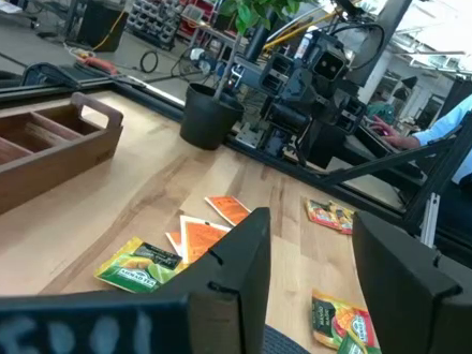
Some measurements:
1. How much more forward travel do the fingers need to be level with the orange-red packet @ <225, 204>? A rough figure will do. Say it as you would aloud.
Three hundred sixty-two millimetres
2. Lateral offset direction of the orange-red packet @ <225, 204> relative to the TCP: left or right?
Left
